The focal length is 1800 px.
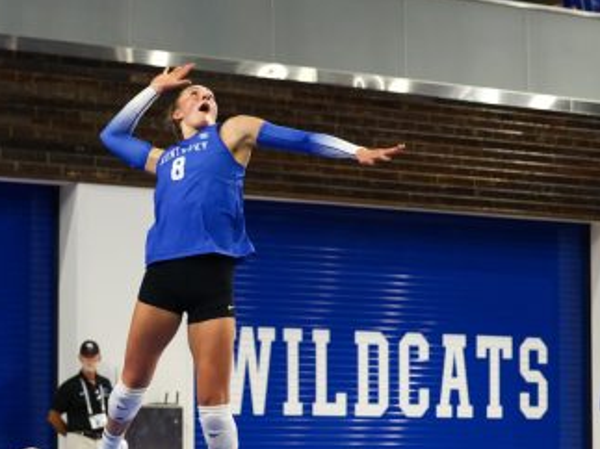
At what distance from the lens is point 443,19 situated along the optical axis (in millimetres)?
20823

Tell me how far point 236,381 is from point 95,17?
4303mm

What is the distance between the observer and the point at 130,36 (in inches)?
734

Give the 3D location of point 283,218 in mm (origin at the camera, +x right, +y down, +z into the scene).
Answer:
(-188, -73, 20224)

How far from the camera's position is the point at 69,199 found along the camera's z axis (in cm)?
1866

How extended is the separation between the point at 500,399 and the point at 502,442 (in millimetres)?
511

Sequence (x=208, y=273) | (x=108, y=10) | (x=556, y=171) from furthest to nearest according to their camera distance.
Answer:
(x=556, y=171) > (x=108, y=10) > (x=208, y=273)

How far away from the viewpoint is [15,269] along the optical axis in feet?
60.8

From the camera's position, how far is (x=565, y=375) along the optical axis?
22.3 metres

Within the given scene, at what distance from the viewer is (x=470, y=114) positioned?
69.7 feet

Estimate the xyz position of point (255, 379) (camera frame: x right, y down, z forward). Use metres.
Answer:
(-0.49, 1.71, 19.88)

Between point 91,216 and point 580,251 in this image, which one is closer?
point 91,216

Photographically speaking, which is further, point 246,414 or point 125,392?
point 246,414

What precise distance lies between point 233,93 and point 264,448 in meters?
3.92

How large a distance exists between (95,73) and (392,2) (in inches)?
150

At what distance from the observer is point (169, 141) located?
19303 mm

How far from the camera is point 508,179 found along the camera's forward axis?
21.5 metres

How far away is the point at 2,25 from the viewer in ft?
59.0

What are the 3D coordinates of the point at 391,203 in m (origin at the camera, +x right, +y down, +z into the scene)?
(1.04, -0.24, 20.66)

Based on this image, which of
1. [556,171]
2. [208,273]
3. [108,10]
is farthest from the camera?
[556,171]

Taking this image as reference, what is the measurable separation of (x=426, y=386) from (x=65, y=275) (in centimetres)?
487

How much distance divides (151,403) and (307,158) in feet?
11.1

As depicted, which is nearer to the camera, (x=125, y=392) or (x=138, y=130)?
(x=125, y=392)
